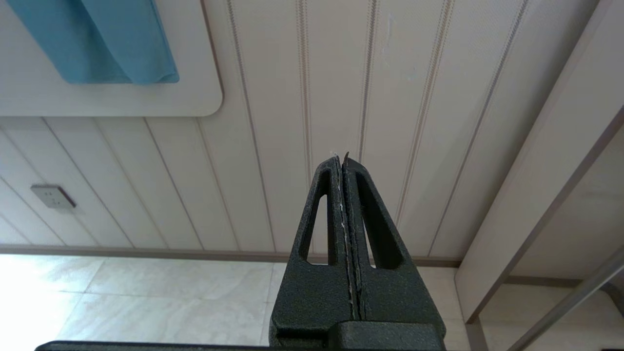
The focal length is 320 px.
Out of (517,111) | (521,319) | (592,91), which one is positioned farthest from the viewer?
(521,319)

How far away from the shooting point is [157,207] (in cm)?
86.8

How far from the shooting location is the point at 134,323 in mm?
890

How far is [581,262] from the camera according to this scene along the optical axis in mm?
913

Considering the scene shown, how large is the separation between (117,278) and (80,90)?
0.642 metres

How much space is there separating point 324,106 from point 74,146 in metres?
0.599

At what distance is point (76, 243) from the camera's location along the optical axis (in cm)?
103.6

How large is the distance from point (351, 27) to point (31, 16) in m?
0.506

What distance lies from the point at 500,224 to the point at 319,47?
0.558 m

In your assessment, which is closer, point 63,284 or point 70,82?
point 70,82

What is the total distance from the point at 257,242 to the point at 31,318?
0.720m

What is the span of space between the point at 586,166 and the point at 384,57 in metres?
0.366

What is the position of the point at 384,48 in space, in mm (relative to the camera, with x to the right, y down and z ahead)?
(130, -232, 547)

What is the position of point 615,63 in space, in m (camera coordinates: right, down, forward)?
(0.419, -0.161, 0.422)

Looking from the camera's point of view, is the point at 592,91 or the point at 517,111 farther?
the point at 517,111

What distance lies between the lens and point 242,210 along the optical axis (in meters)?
0.865

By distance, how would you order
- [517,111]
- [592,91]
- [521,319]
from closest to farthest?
[592,91] < [517,111] < [521,319]

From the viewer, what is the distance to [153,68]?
1.790ft

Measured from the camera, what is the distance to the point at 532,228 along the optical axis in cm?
58.6

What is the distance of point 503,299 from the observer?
935 millimetres

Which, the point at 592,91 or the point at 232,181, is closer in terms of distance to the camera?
the point at 592,91

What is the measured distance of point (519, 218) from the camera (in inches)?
24.85

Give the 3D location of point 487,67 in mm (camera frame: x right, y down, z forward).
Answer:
(321, -206, 560)
